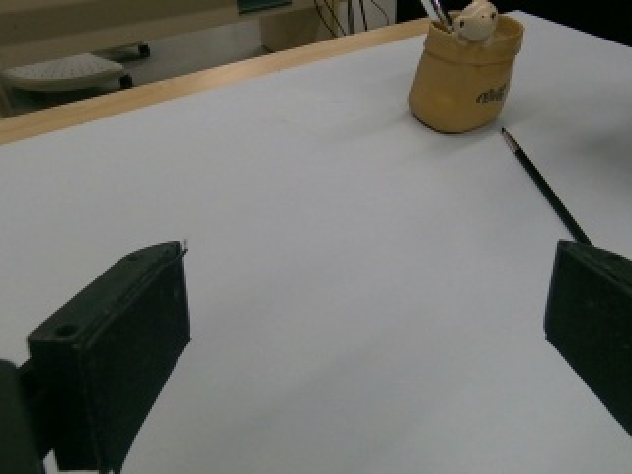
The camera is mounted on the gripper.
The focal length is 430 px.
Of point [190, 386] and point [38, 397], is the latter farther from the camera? no
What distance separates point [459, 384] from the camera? Roughly 202 mm.
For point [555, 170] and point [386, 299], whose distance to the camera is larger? Point [555, 170] sits farther back.
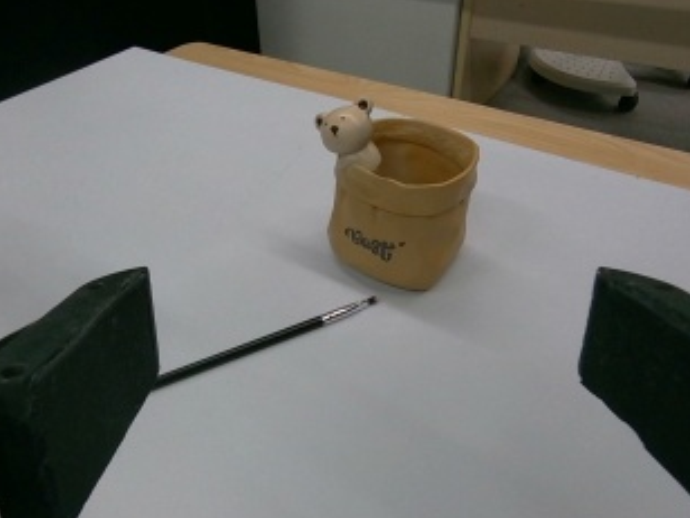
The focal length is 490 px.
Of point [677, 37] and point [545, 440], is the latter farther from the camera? no
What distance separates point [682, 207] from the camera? Roughly 348 mm.
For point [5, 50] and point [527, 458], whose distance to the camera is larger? Point [5, 50] sits farther back.
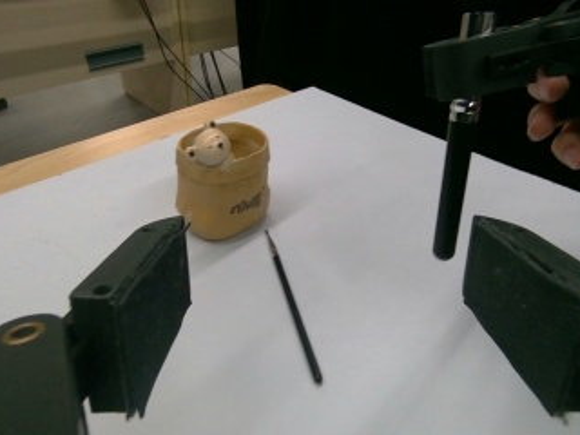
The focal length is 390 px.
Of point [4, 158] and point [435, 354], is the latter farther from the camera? no
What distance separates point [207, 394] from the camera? Roughly 241 mm.
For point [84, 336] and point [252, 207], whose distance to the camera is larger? Point [252, 207] sits farther back.
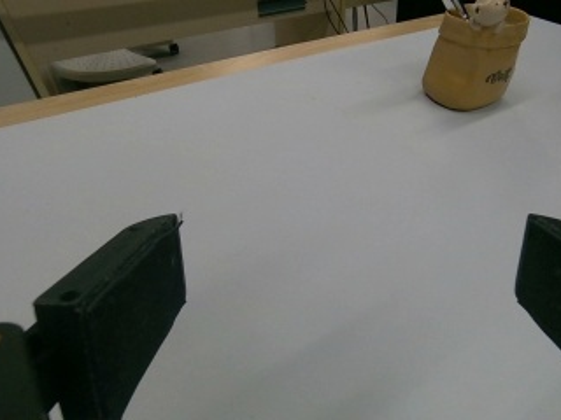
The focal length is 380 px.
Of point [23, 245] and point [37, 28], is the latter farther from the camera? yes
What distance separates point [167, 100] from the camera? Roughly 392 mm.
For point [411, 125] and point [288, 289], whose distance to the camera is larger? Point [411, 125] sits farther back.
